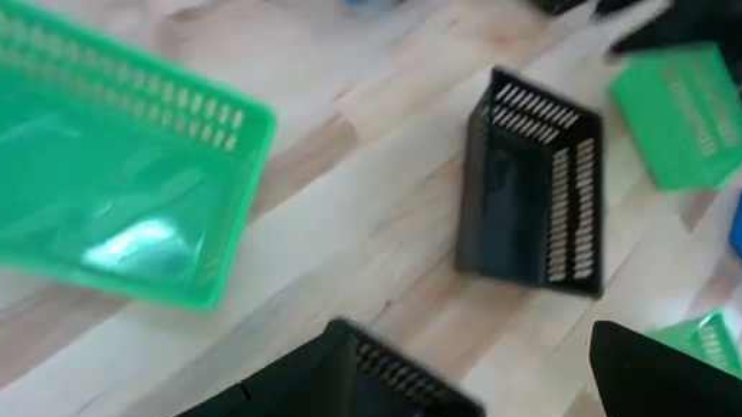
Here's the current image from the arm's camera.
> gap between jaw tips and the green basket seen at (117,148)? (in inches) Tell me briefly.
Roughly 10.0 inches.
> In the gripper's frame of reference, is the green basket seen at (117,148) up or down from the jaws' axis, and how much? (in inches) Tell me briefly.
Shift 1.1 inches up.
